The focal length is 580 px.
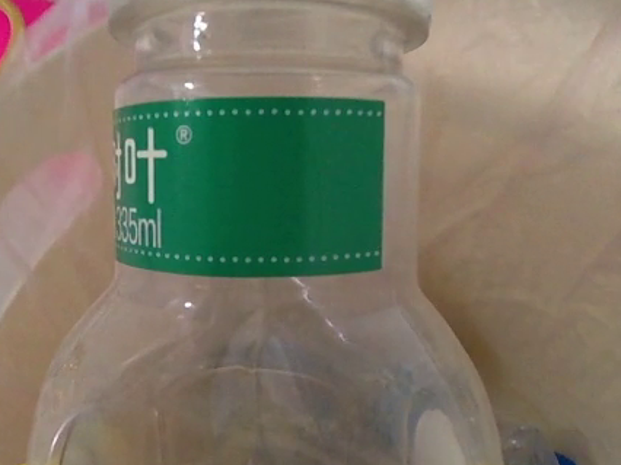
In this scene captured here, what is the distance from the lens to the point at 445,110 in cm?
20.3

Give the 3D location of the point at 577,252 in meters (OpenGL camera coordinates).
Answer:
(0.100, -0.008, -0.223)

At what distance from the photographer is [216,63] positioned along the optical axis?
8.2 cm

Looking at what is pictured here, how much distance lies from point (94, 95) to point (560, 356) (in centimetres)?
24.5

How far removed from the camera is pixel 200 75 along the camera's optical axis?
81mm

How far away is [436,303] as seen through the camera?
33.2 centimetres

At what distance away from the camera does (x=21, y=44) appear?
0.16m

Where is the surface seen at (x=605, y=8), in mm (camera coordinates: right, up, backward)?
(72, 55, -149)

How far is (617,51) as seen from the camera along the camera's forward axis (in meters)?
0.16

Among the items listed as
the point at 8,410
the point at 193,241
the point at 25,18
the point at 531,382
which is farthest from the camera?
the point at 531,382

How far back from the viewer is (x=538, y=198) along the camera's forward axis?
21.7cm

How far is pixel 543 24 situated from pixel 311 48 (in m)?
0.10

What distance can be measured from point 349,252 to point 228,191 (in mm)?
19

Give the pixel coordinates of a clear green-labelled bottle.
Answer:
(261, 391)

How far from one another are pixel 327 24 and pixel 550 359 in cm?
26.3

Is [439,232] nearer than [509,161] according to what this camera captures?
No

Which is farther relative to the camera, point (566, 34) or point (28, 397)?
point (28, 397)

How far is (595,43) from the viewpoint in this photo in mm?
158
